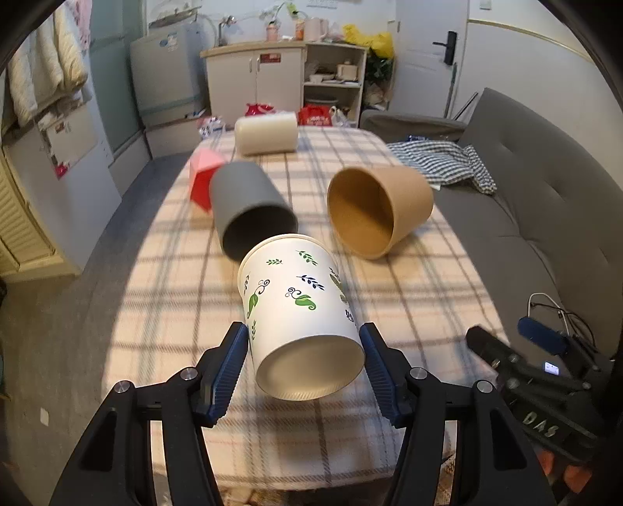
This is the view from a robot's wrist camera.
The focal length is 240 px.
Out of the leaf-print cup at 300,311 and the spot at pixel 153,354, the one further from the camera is the spot at pixel 153,354.
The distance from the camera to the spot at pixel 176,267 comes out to 223 mm.
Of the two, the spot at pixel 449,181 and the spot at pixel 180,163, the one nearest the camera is the spot at pixel 449,181.
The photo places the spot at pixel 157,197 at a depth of 1187 mm.
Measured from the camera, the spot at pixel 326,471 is 117 mm away.
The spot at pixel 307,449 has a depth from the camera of 128 mm.
